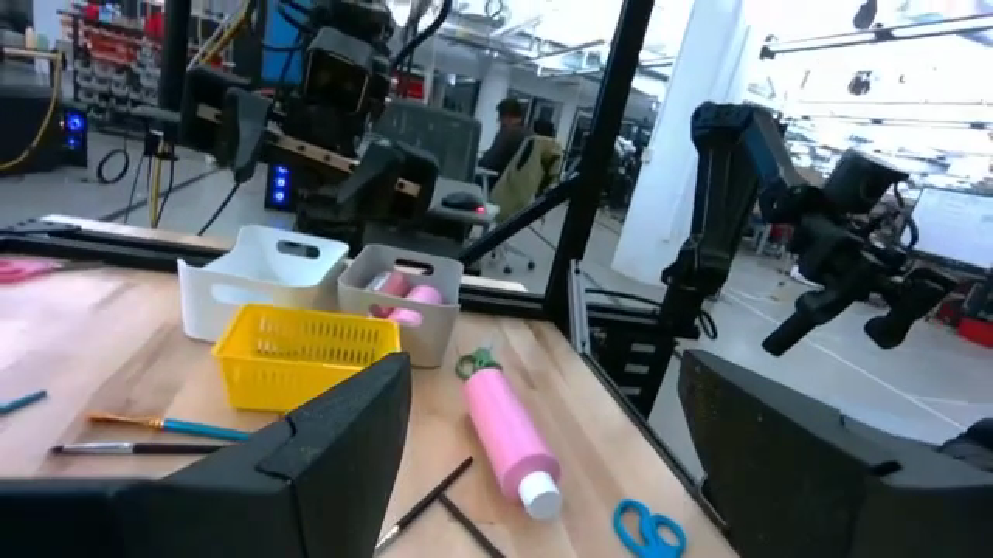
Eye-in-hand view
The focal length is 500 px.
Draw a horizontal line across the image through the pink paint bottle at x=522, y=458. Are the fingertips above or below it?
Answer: above
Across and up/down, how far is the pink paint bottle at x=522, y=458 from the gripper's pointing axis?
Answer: right: 5 mm, down: 193 mm
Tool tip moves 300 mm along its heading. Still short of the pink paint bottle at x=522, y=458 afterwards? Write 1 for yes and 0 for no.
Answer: 0
